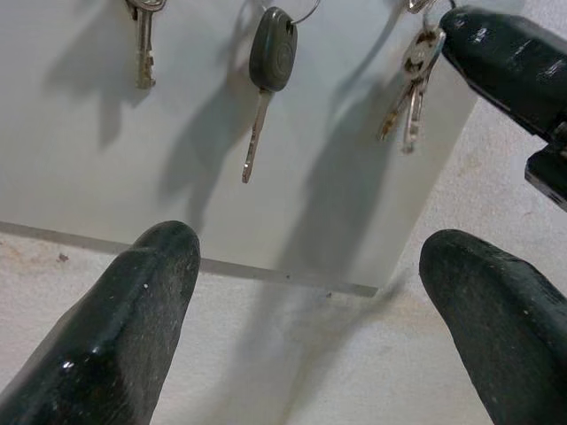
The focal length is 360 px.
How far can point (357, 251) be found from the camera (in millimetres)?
238

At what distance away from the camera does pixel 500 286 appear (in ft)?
0.228

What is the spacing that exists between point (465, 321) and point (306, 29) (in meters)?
0.148

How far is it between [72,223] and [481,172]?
9.73 inches

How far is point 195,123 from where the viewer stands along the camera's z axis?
0.602ft

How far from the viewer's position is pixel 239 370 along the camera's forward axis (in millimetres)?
270

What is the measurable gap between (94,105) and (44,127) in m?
0.027

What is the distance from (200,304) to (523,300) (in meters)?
0.205

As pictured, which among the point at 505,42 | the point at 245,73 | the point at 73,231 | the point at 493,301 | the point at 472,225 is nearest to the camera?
the point at 493,301

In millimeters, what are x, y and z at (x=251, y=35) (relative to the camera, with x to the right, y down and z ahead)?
(-16, -83, 169)

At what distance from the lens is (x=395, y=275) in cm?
25.4

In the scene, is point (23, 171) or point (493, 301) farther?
point (23, 171)

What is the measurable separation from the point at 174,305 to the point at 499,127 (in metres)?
0.218

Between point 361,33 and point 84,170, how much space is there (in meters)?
0.157

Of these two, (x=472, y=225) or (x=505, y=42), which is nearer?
(x=505, y=42)

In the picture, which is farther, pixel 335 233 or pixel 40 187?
pixel 335 233

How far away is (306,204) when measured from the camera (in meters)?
0.214

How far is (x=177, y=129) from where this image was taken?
18.4 centimetres

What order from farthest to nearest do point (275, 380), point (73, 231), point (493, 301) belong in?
point (275, 380) > point (73, 231) > point (493, 301)

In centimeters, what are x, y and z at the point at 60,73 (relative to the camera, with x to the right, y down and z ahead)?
(-10.4, -6.4, 16.5)

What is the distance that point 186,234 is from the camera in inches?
3.66

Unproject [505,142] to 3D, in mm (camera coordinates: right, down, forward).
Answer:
(136, -44, 221)

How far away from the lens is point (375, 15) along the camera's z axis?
17.4 centimetres
